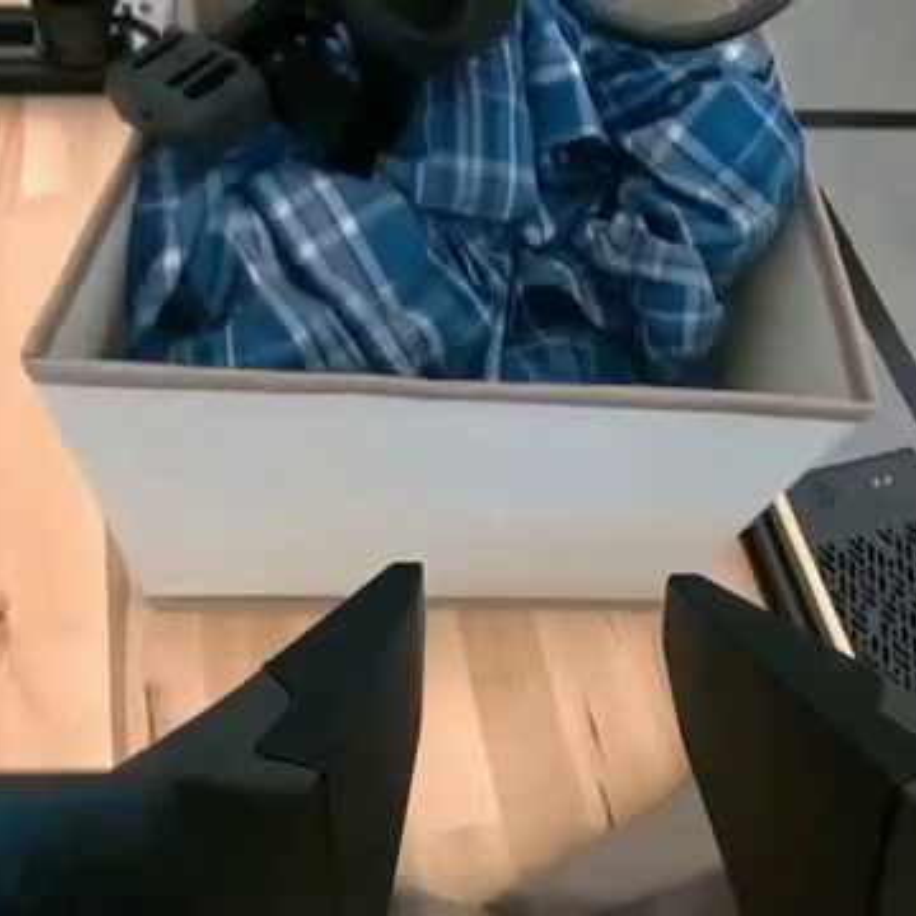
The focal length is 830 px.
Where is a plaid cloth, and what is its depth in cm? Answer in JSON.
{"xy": [533, 253], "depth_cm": 34.3}
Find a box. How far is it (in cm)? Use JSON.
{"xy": [278, 479], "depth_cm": 32.4}
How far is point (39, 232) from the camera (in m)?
0.525
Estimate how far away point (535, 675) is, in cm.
43.7
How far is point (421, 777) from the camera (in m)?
0.401
